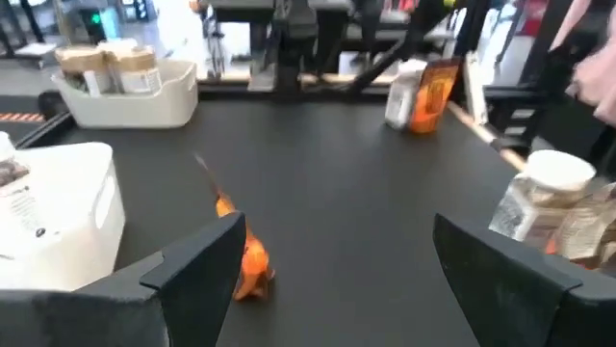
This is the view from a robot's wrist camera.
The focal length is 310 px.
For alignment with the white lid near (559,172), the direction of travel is right.
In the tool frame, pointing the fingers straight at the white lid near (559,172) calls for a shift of 7.8 in to the right and 1.1 in down.
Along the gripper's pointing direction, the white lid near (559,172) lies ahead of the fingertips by 5.8 in.
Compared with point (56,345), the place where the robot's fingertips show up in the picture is higher.
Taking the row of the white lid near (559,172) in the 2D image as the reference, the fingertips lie below it.
